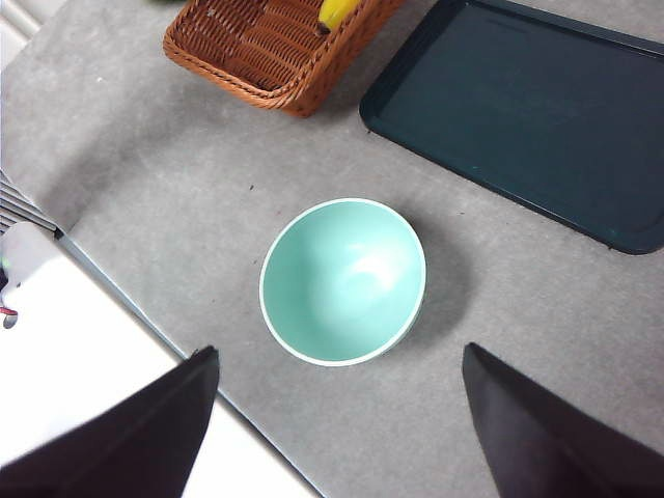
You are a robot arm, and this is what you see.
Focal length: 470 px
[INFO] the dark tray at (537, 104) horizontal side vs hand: Right.
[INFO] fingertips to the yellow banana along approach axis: 36.9 cm.
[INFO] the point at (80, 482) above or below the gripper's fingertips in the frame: Below.
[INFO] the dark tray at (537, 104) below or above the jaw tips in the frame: Above.
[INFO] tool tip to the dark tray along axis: 28.8 cm.
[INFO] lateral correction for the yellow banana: Left.
